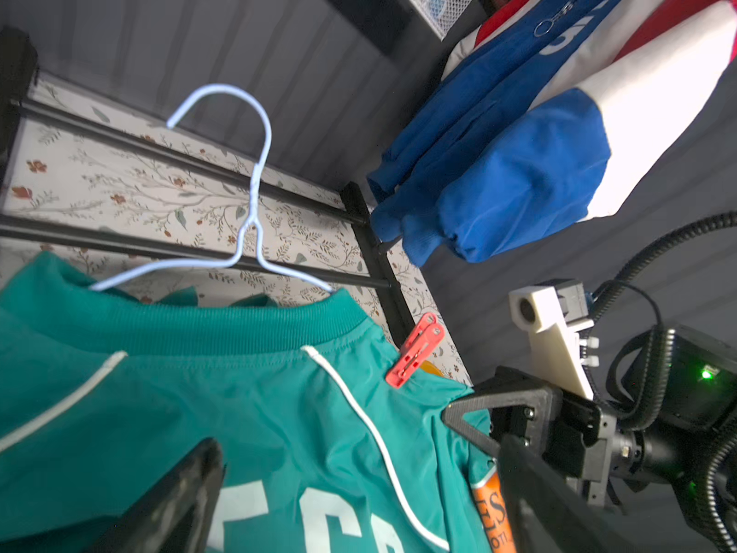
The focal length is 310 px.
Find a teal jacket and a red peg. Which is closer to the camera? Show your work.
Teal jacket: at (202, 383), depth ≈ 17.4 cm
Red peg: at (417, 350), depth ≈ 22.8 cm
Comparison: 17.4 < 22.8
Closer to the camera: teal jacket
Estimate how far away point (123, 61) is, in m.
0.443
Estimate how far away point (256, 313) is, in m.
0.181
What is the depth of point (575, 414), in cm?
22.8
